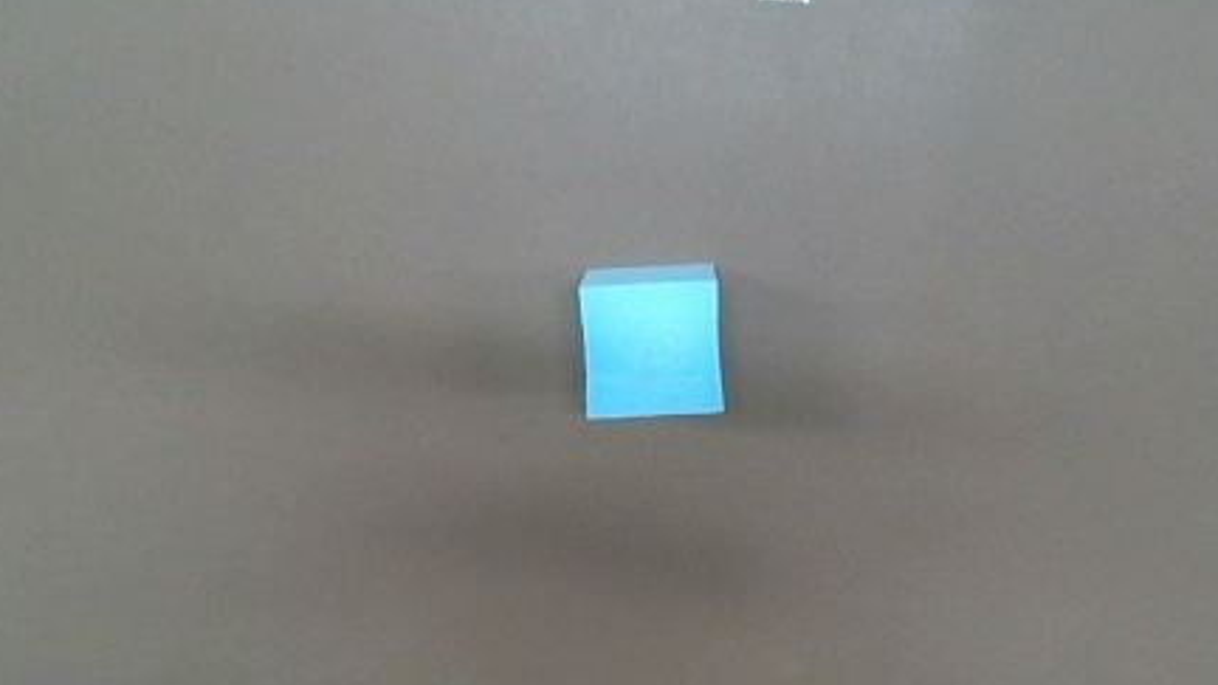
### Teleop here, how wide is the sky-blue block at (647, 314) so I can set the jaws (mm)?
My estimate is 59 millimetres.

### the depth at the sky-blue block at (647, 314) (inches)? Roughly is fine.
It's 19 inches away.

